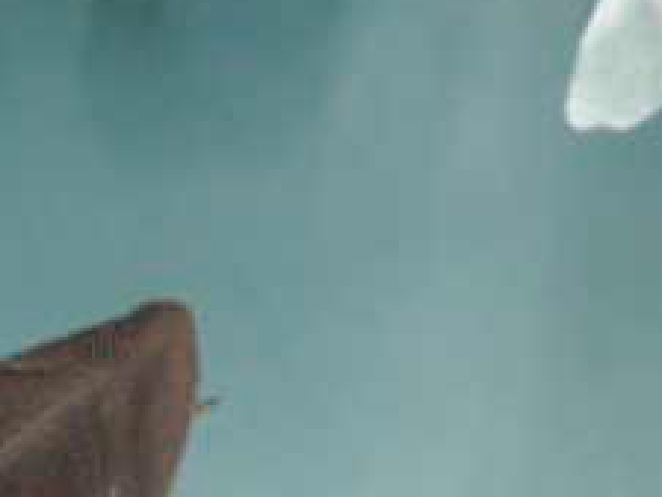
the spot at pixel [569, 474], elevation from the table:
0 cm
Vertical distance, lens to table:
20 cm
